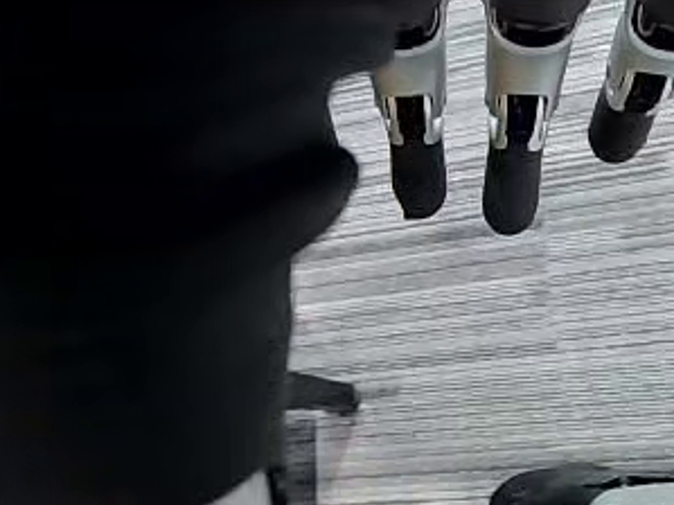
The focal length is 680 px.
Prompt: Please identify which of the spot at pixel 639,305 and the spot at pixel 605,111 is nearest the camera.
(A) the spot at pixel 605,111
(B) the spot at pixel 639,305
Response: (A) the spot at pixel 605,111

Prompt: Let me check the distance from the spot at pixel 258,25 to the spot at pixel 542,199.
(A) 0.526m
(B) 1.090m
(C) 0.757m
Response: (A) 0.526m

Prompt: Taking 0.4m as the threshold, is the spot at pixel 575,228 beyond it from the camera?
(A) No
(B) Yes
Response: (B) Yes

